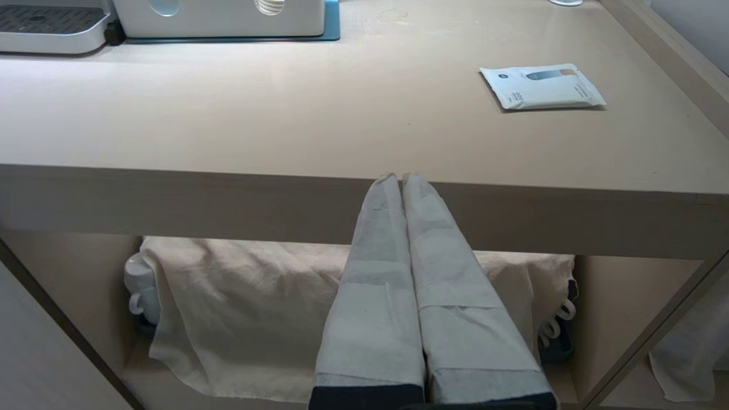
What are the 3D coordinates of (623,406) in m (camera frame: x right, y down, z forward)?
(0.448, 0.348, 0.764)

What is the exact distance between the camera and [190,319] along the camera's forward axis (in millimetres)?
766

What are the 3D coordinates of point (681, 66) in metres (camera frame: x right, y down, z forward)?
(0.388, -0.170, 0.551)

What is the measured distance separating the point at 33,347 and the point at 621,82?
92.4 centimetres

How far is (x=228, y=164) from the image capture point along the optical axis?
42.6cm

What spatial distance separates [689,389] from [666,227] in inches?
20.35

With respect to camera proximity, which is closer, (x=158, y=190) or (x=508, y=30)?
(x=158, y=190)

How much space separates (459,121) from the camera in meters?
0.487

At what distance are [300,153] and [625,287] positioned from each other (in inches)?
20.16

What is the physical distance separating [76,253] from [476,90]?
1.948ft

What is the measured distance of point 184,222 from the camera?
1.545 feet

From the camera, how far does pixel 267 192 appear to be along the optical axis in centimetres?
43.1

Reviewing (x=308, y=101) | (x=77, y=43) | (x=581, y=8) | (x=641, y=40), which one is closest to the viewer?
(x=308, y=101)

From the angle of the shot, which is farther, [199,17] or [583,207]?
[199,17]

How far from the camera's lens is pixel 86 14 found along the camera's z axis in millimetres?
618

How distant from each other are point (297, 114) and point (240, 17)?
215 millimetres

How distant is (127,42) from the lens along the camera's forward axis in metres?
0.619

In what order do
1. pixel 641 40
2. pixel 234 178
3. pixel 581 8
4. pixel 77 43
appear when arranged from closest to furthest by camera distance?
1. pixel 234 178
2. pixel 77 43
3. pixel 641 40
4. pixel 581 8

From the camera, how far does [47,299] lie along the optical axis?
0.611m

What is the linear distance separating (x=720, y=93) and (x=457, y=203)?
32.8cm

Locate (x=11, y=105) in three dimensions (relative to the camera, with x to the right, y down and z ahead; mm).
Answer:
(-398, -111, 501)

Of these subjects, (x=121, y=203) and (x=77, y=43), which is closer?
(x=121, y=203)

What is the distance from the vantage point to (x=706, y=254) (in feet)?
1.577
